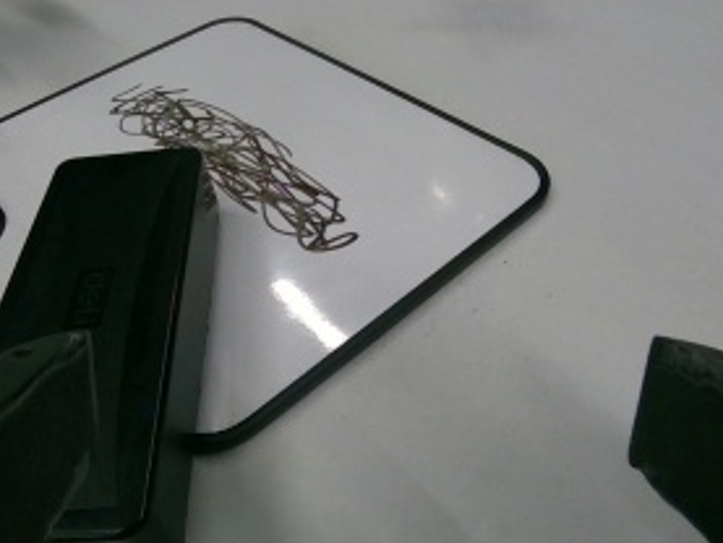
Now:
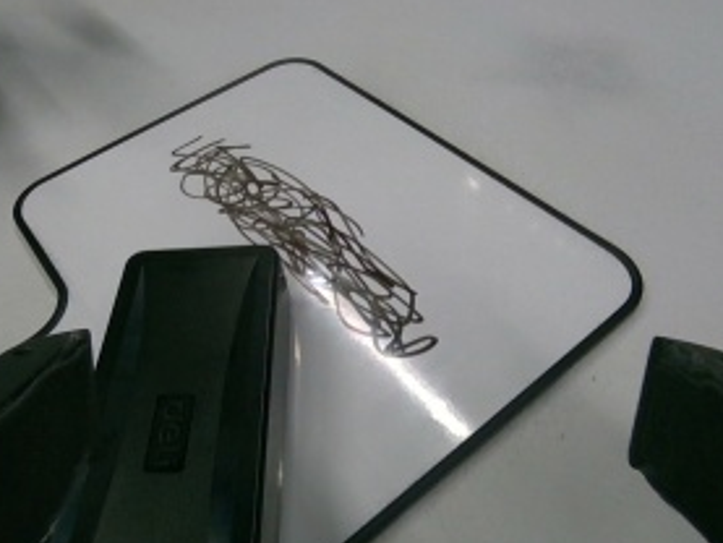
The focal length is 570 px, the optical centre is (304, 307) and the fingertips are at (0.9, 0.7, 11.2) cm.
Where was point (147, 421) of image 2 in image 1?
[69, 290]
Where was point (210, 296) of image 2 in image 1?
[132, 190]
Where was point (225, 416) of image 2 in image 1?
[143, 281]
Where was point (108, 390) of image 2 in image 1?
[34, 268]
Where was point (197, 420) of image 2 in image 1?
[116, 286]
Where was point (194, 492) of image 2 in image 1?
[110, 342]
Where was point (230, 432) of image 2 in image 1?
[147, 292]
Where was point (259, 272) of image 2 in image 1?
[182, 169]
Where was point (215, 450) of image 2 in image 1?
[132, 308]
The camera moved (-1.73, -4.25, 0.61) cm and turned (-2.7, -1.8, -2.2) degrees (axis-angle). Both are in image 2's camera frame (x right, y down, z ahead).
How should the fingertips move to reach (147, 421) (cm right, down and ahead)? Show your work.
Match in image 1: (69, 290)
Lens distortion: small
Corrected for the turn = (69, 290) rotated by (2.7, 1.8, 2.2) degrees = (90, 255)
Disparity in y = 255 - 421 = -166 px
Pixels from centre = 255 - 307 = -52 px
Depth = (focal length * move down - pixels from centre * move ahead) / disparity = (570 * (-4.25) - (-52) * 0.61) / (-166) = (-2422.5 - (-31.72)) / (-166) = -2390.78 / (-166) = 14.4 cm
Right of the camera = (x - centre x) * depth / focal length = (147 - 304) * 14.4 / 570 = -4.0 cm
Down from the camera = (y - centre y) * depth / focal length = (421 - 307) * 14.4 / 570 = 2.9 cm
From the fingertips = (right, down, depth) - fingertips = (-4.0, 2.9, 14.4) - (0.9, 0.7, 11.2) = (-4.9, 2.2, 3.2) cm
Would the fingertips close on that exact spot? no
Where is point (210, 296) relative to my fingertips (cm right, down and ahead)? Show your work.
Match in image 1: (132, 190)
Lens distortion: small
Corrected for the turn = (132, 190) rotated by (2.7, 1.8, 2.2) degrees = (155, 157)
Disparity in y = 157 - 296 = -139 px
Pixels from centre = 157 - 307 = -150 px
Depth = (focal length * move down - pixels from centre * move ahead) / disparity = (570 * (-4.25) - (-150) * 0.61) / (-139) = (-2422.5 - (-91.5)) / (-139) = -2331 / (-139) = 16.8 cm
Right of the camera = (x - centre x) * depth / focal length = (210 - 304) * 16.8 / 570 = -2.8 cm
Down from the camera = (y - centre y) * depth / focal length = (296 - 307) * 16.8 / 570 = -0.3 cm
From the fingertips = (right, down, depth) - fingertips = (-2.8, -0.3, 16.8) - (0.9, 0.7, 11.2) = (-3.7, -1.0, 5.6) cm
Would the fingertips close on that exact spot? no
